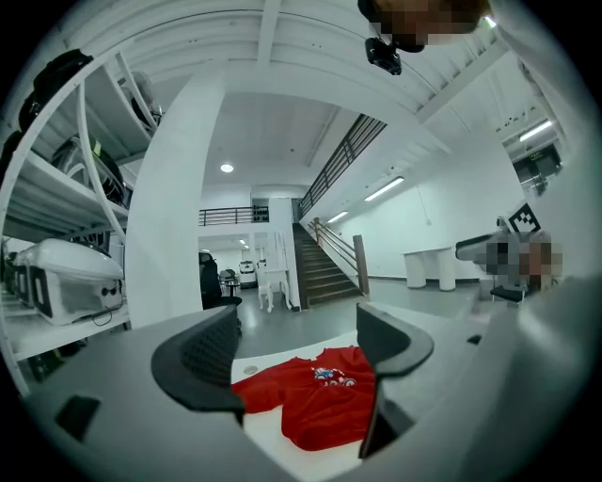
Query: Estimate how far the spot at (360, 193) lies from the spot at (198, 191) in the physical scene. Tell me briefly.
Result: It's about 411 centimeters.
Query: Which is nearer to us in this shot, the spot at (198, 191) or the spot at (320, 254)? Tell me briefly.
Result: The spot at (198, 191), it seems.
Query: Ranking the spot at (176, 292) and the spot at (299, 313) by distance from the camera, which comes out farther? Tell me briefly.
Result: The spot at (299, 313) is the farther one.
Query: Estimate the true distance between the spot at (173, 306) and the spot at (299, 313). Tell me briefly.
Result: ~218 centimeters
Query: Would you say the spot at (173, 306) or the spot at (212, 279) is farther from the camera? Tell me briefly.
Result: The spot at (212, 279).
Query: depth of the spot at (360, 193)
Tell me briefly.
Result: Roughly 384 centimeters from the viewpoint.
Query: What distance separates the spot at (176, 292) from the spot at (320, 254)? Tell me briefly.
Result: I'd say 410 centimeters.
